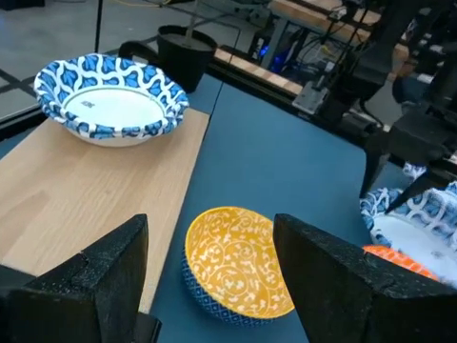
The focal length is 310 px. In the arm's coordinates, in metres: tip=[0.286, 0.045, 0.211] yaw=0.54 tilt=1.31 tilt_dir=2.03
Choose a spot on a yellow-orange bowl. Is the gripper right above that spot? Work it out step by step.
Yellow-orange bowl: pixel (232, 275)
Spot straight below the gripper: below the image
Error right in the image: about 0.094 m
Error up in the image: about 0.126 m
Image right, in the arm's axes = (cos(yaw), sin(yaw)) = (cos(0.54), sin(0.54)) = (0.858, 0.514)
Image up, in the arm's axes = (-sin(yaw), cos(yaw)) = (-0.514, 0.858)
Move = error right * image right + error up * image up = 0.094 * (0.858, 0.514) + 0.126 * (-0.514, 0.858) = (0.016, 0.156) m
New position = tip + move = (0.286, 0.045) + (0.016, 0.156) = (0.302, 0.201) m
Distance to move = sqrt(0.016^2 + 0.156^2) = 0.157 m
Lined up (within 0.02 m)? 0.157 >= 0.02, so no
